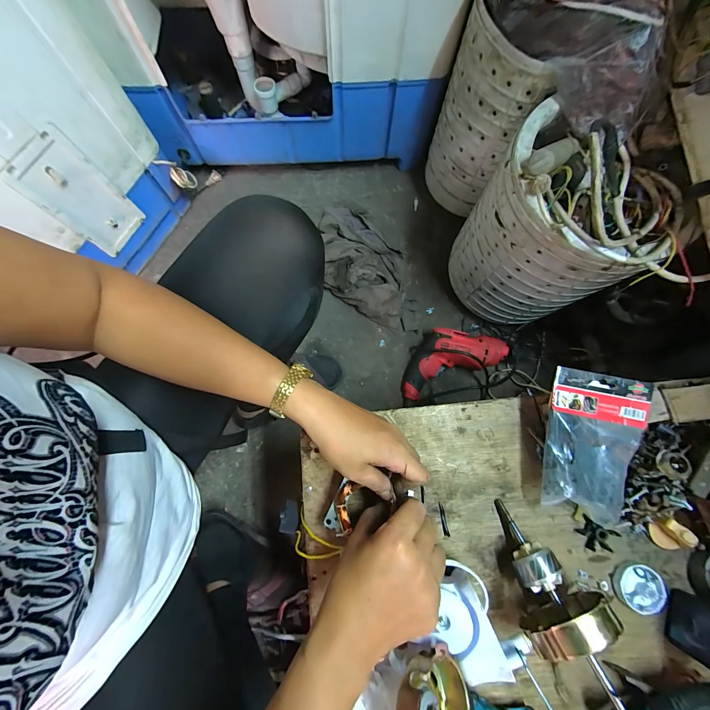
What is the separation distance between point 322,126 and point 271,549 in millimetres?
913

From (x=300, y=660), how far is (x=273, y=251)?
13.20 inches

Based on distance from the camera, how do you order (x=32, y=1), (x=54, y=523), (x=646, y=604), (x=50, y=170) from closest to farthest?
(x=54, y=523) → (x=646, y=604) → (x=32, y=1) → (x=50, y=170)

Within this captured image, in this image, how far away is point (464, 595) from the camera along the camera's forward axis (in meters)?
0.29

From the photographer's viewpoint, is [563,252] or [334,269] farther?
[334,269]

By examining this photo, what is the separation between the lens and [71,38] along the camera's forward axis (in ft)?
1.45

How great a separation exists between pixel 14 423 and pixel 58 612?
11.7cm

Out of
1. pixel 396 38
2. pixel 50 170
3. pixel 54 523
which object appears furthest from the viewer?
pixel 396 38

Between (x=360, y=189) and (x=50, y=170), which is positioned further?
(x=360, y=189)

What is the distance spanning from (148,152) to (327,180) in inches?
16.26

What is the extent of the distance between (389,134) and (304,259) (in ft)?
2.03

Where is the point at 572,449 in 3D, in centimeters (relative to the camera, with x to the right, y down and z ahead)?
(23.3, 10.1, 33.0)

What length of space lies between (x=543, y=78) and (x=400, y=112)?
0.32 meters

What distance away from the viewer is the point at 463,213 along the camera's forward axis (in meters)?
0.76

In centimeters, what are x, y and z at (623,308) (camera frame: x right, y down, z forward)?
(51.7, -9.0, 59.5)

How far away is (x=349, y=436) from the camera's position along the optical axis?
0.28 m

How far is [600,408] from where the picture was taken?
1.107 feet

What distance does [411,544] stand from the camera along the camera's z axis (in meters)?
0.25

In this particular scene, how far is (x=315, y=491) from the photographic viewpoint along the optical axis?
35.9 cm

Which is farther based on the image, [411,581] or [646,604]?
[646,604]

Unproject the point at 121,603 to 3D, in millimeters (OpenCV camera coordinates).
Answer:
(-219, 233, 290)

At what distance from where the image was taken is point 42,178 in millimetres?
483

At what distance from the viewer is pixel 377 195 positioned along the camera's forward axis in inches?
32.94
